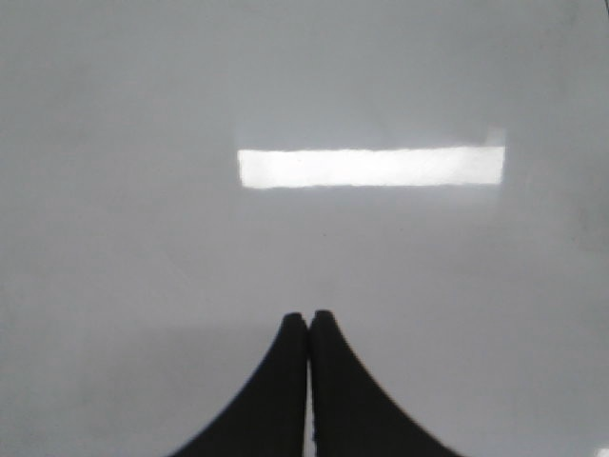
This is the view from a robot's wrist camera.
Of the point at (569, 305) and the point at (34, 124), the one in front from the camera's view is the point at (569, 305).
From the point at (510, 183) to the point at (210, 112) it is 15 cm.
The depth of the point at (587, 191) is 22 cm.
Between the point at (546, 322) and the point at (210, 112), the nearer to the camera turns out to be the point at (546, 322).
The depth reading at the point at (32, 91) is 24 cm.
